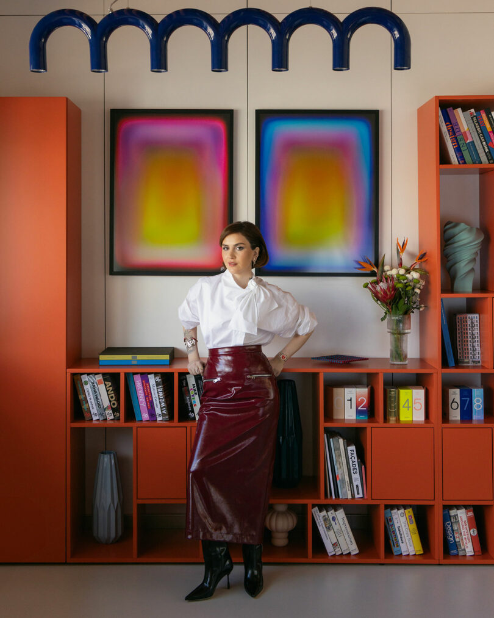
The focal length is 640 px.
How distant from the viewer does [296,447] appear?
3.57m

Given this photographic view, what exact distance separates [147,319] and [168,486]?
1.01m

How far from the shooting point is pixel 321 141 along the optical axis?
12.5 ft

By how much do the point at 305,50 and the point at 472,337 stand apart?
1.95 m

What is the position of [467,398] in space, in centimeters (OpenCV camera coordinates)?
(124, 50, 360)

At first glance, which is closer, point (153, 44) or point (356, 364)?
point (153, 44)

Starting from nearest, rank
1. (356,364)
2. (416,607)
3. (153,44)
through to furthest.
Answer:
(153,44)
(416,607)
(356,364)

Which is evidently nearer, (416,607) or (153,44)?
(153,44)

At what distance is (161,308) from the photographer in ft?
12.8

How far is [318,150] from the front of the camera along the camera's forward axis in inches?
150

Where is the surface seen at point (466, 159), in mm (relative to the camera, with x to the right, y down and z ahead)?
(1210, -822, 3529)

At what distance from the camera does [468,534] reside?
356cm

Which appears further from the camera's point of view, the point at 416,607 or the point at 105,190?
the point at 105,190

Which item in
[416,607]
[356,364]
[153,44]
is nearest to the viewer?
[153,44]

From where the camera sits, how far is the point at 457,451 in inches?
137

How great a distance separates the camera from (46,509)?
3555 millimetres

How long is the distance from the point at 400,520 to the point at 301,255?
1.61 m

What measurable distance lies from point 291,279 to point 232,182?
0.68m

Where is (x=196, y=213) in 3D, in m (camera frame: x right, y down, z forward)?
(-0.31, -0.57, 3.85)

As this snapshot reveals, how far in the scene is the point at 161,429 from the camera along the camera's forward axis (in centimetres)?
353

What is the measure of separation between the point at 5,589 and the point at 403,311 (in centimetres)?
254

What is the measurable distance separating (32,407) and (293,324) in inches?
59.6

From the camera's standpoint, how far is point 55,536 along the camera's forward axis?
11.6 ft
